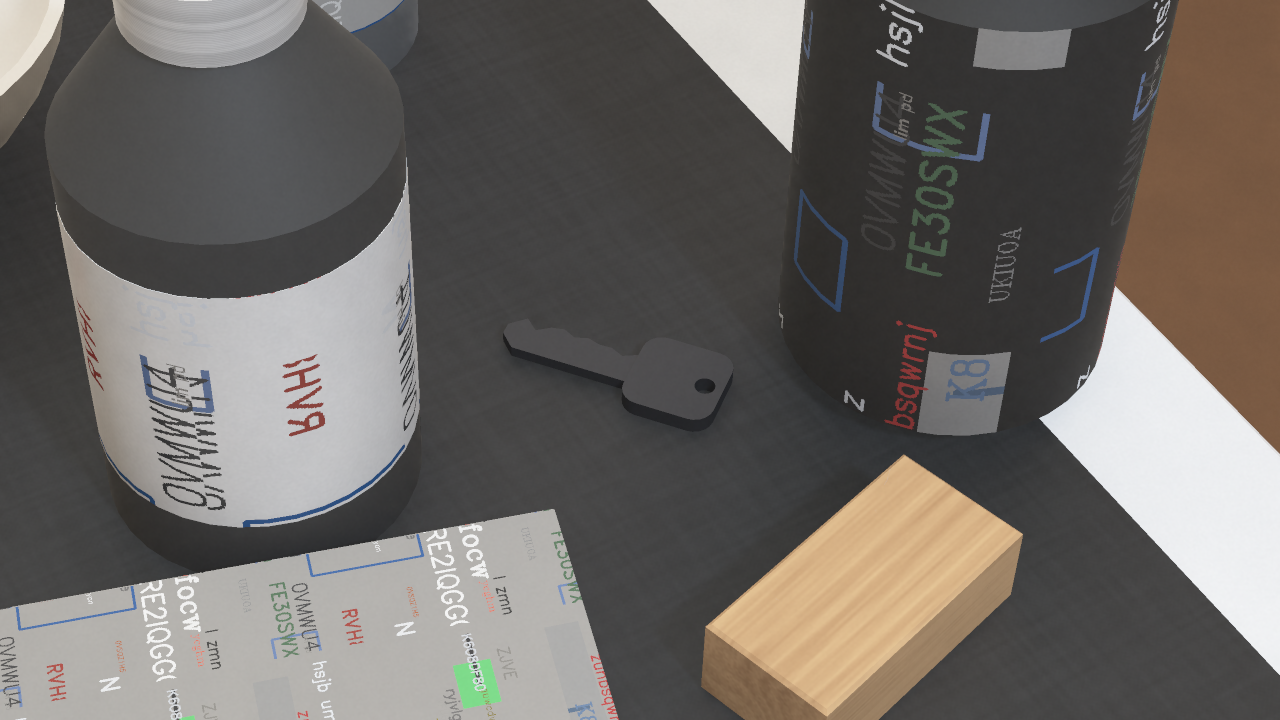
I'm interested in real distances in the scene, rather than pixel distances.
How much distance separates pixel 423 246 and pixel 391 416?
7.6cm

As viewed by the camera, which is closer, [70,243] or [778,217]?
[70,243]

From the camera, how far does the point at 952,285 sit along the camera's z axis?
460mm

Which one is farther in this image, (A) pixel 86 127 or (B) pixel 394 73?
(B) pixel 394 73

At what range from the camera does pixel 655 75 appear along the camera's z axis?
0.57m

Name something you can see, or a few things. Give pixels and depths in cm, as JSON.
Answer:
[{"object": "block", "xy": [863, 603], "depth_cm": 44.5}]

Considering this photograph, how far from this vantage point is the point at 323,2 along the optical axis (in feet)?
1.78

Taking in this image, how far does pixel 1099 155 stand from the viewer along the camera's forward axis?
445 mm

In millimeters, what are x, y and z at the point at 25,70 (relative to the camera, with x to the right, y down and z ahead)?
(-118, -56, 503)

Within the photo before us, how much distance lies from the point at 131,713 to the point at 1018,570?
6.29 inches

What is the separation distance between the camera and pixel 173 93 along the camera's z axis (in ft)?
1.32

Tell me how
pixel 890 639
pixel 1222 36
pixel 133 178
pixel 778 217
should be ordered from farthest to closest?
pixel 1222 36, pixel 778 217, pixel 890 639, pixel 133 178

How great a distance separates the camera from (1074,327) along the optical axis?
479mm

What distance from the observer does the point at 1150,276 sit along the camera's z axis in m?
1.55

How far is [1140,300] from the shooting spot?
5.032 ft

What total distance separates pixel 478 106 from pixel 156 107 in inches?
6.29

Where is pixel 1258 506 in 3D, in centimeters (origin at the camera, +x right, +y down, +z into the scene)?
(11.5, 2.7, 48.7)

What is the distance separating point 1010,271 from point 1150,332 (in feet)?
0.23
